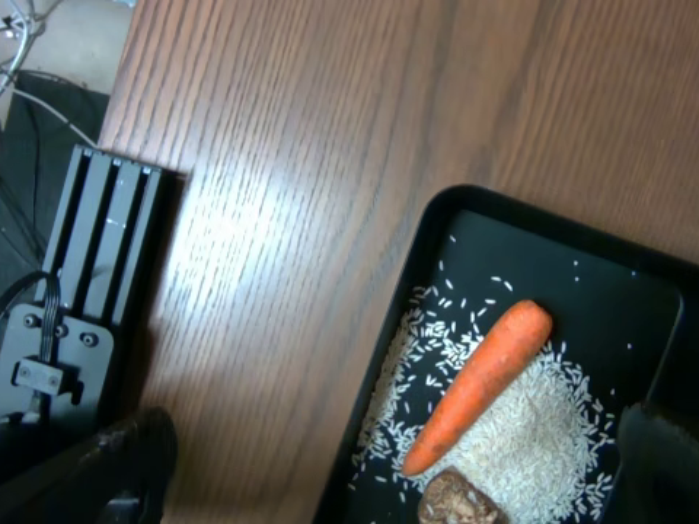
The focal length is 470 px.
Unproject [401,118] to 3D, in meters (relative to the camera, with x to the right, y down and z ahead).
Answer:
(0.034, -0.091, 0.298)

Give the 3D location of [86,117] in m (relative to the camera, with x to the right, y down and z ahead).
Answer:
(-0.594, -0.330, 1.137)

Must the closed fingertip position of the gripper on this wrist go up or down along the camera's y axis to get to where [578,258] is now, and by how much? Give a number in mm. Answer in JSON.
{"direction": "up", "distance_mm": 36}

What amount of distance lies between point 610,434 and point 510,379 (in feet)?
0.27

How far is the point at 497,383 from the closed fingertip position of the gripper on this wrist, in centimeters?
20.2

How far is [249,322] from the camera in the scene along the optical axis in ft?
1.05

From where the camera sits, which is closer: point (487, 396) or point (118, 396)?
point (487, 396)

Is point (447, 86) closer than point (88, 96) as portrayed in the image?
Yes

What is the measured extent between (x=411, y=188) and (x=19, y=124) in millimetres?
1197

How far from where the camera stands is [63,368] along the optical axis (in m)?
0.29

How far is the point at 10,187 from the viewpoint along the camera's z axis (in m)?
1.17

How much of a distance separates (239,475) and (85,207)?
0.647ft

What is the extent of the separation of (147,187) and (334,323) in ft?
0.46

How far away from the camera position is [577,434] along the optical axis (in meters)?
0.29

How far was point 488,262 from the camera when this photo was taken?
0.962 feet

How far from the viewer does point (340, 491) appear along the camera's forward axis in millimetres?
315

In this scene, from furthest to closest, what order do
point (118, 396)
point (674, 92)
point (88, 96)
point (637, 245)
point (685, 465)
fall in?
point (88, 96), point (118, 396), point (674, 92), point (637, 245), point (685, 465)

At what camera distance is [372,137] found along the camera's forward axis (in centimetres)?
30.2

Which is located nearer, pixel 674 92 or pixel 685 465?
pixel 685 465

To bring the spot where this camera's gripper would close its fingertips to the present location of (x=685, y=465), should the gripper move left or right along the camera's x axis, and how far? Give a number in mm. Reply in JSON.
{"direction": "right", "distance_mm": 45}

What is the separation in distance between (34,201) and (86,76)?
1.026ft

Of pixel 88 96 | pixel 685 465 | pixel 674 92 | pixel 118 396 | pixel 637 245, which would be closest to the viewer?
pixel 685 465

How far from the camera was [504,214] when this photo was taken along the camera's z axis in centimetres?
28.1

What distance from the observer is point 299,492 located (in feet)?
1.05

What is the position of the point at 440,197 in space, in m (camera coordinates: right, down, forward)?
(0.053, -0.037, 0.269)

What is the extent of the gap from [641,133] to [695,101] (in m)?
0.04

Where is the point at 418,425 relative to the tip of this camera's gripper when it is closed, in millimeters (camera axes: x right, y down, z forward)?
(37, 73, 210)
